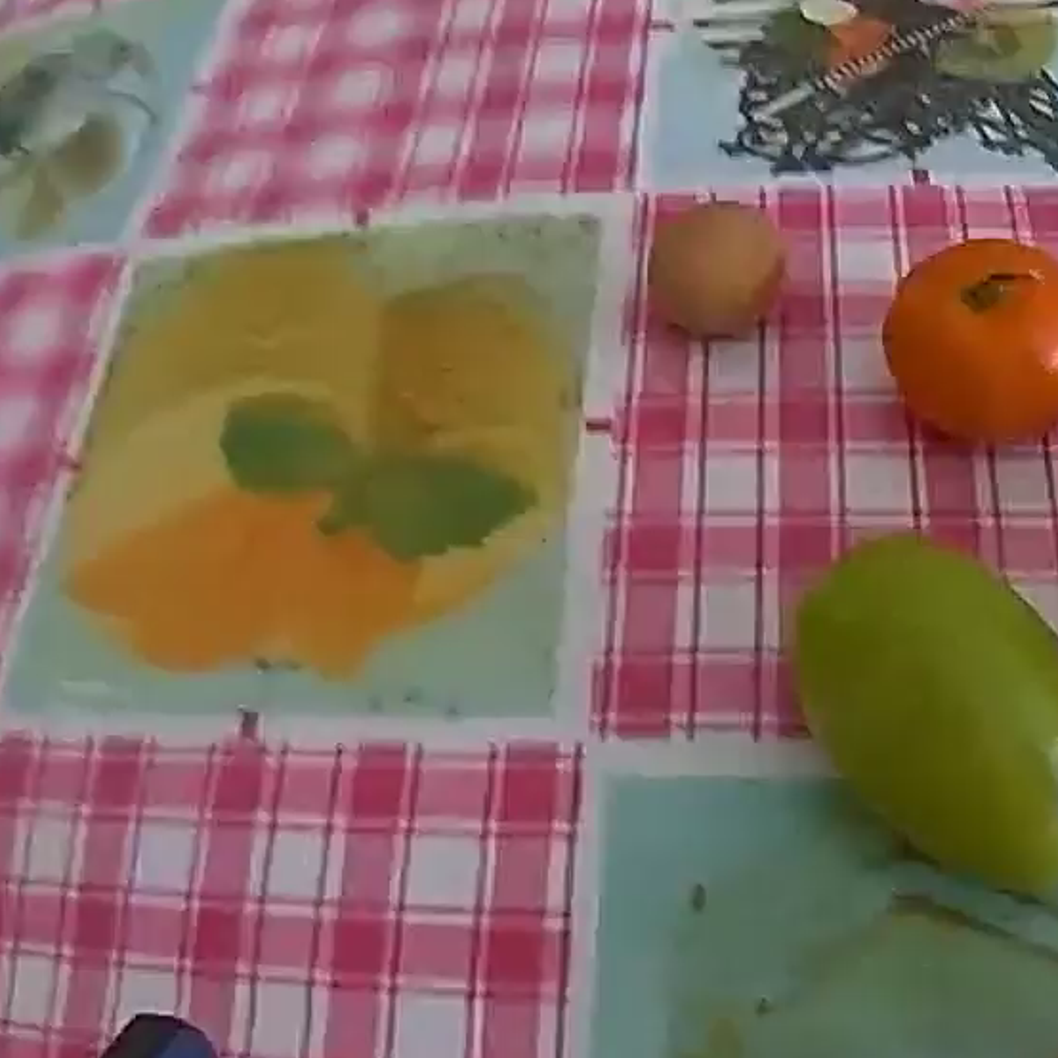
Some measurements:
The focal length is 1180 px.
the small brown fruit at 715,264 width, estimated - 2.6 cm
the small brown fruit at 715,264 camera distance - 21.3 cm
